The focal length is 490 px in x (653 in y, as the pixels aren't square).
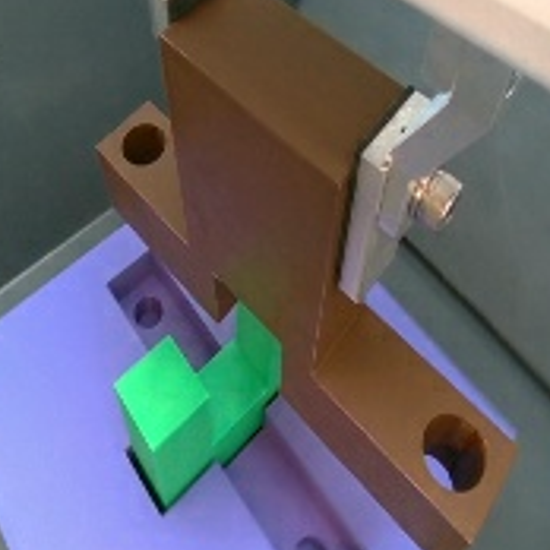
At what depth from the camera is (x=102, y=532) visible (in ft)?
0.760

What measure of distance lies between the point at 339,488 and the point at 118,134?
0.168 metres

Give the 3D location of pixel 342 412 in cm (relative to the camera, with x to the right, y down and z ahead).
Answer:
(2.2, 3.3, 16.1)

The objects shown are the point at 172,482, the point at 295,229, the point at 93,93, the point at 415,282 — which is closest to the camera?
the point at 295,229

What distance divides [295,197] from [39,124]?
0.275m

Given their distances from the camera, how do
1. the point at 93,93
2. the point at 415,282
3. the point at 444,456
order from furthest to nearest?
the point at 415,282, the point at 93,93, the point at 444,456

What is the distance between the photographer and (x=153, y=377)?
212mm

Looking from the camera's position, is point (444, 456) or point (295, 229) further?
point (444, 456)

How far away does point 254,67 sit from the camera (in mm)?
122

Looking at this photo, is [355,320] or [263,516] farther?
[263,516]

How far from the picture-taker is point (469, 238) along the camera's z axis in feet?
1.220

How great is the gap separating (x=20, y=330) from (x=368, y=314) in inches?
8.07

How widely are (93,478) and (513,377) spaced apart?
0.285 metres

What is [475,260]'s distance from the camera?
370 mm

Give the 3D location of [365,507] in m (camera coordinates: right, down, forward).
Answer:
(0.045, 0.089, 0.250)

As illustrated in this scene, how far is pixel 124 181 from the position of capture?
0.201 metres

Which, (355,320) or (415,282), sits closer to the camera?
(355,320)

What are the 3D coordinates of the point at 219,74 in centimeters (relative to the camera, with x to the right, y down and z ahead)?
(-1.4, -3.7, 12.1)

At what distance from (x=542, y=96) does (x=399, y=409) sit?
265 mm

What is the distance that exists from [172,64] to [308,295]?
5.9 cm

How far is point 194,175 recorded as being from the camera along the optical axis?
153 millimetres

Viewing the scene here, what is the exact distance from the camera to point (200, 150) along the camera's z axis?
0.142 m

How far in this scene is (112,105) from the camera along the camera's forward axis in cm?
36.4
